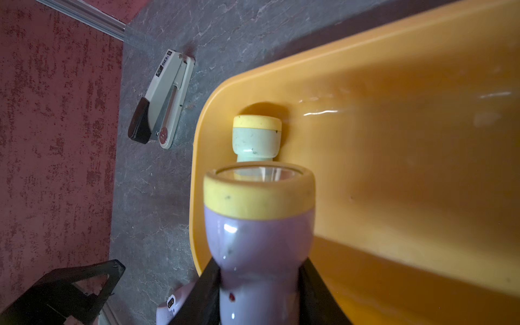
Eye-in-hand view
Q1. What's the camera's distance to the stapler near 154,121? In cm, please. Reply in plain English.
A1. Looking through the camera, the stapler near 154,121 is about 29.4 cm away.

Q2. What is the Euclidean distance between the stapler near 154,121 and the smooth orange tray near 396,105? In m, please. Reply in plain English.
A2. A string stretched from the stapler near 154,121 to the smooth orange tray near 396,105 would measure 0.311 m.

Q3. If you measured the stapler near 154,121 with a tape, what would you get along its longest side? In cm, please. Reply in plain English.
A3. The physical length of the stapler near 154,121 comes to roughly 13.5 cm.

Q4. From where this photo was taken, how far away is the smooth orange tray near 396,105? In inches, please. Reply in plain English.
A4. From the lens, the smooth orange tray near 396,105 is about 4.9 in away.

